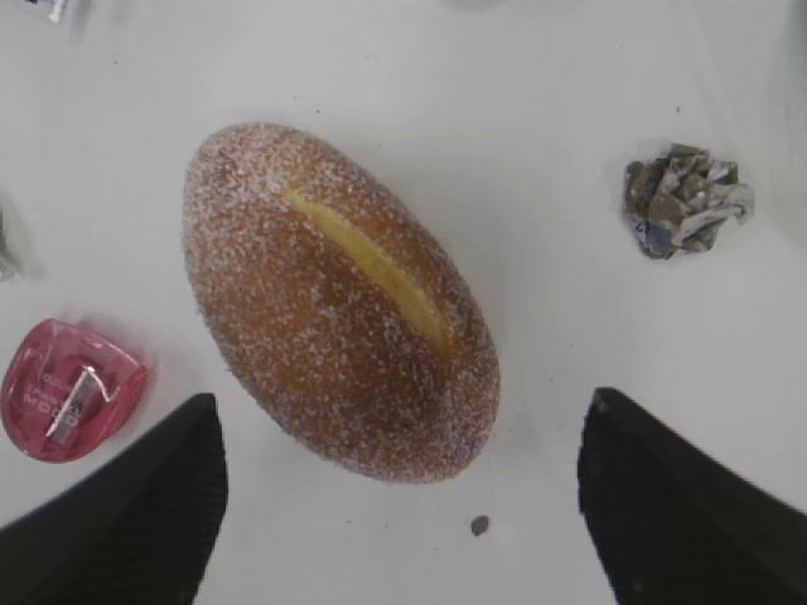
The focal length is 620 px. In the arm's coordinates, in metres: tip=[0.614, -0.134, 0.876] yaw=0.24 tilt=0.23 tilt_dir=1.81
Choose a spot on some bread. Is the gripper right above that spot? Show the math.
Bread: at (338, 300)
Where the gripper would land: (398, 367)
Gap right in the image ≈ -0.013 m
Gap up in the image ≈ 0.017 m
Image right, in the arm's axes = (cos(yaw), sin(yaw)) = (cos(0.24), sin(0.24)) = (0.971, 0.238)
Image up, in the arm's axes = (-sin(yaw), cos(yaw)) = (-0.238, 0.971)
Move = gap right × image right + gap up × image up = -0.013 × (0.971, 0.238) + 0.017 × (-0.238, 0.971) = (-0.017, 0.013) m
Target = tip + move = (0.614, -0.134) + (-0.017, 0.013) = (0.597, -0.121) m
Length of the move = √((-0.017)² + 0.013²) = 0.021 m
Lined up (within 0.02 m)? 0.021 ≥ 0.02, so no
